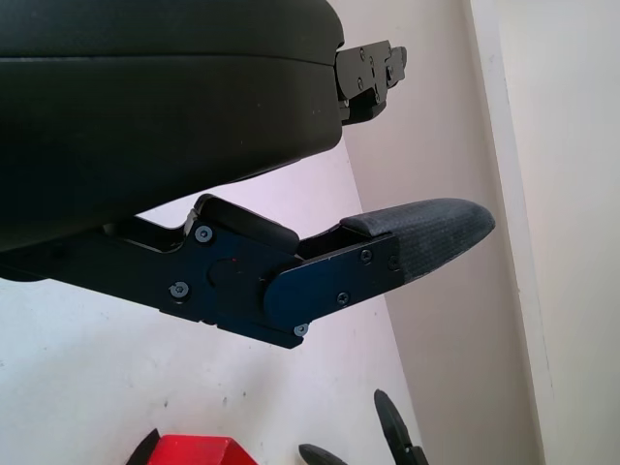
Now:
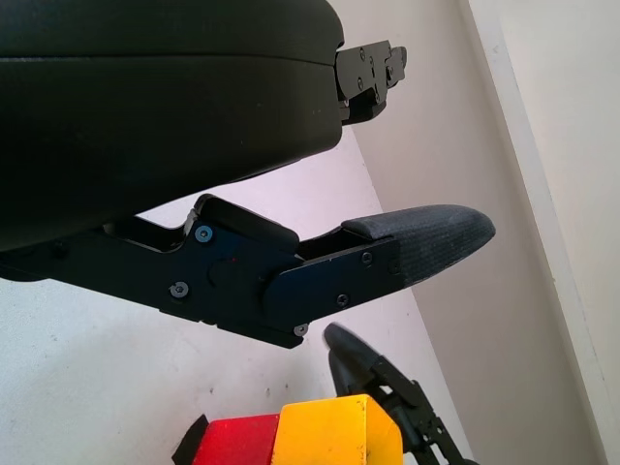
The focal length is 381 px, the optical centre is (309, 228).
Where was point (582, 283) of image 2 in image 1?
[545, 296]
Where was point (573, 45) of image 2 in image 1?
[566, 64]
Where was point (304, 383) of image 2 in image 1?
[263, 389]
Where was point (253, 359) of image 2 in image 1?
[212, 370]
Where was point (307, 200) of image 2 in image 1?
[285, 200]
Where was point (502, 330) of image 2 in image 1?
[465, 334]
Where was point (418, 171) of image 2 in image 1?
[402, 173]
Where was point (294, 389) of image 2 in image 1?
[251, 397]
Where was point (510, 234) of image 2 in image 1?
[483, 244]
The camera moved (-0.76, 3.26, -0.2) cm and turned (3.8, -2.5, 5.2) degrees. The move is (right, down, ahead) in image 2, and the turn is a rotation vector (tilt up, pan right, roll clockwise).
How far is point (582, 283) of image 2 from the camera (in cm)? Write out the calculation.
In image 1: (545, 296)
Lens distortion: small
With the camera's turn undone = (545, 296) rotated by (-3.8, 2.5, -5.2) degrees = (578, 301)
Shift in y = 301 - 283 = 18 px
Pixels from centre = 301 - 228 = 73 px
Depth = (focal length · move down - pixels from centre · move ahead) / shift = (381 · 3.26 - 73 · (-0.2)) / 18 = (1242.06 - (-14.6)) / 18 = 1256.66 / 18 = 69.8 cm
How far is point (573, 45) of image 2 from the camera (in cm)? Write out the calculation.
In image 1: (566, 64)
Lens distortion: small
With the camera's turn undone = (566, 64) rotated by (-3.8, 2.5, -5.2) degrees = (568, 66)
Shift in y = 66 - 45 = 21 px
Pixels from centre = 66 - 228 = -162 px
Depth = (focal length · move down - pixels from centre · move ahead) / shift = (381 · 3.26 - (-162) · (-0.2)) / 21 = (1242.06 - 32.4) / 21 = 1209.66 / 21 = 57.6 cm
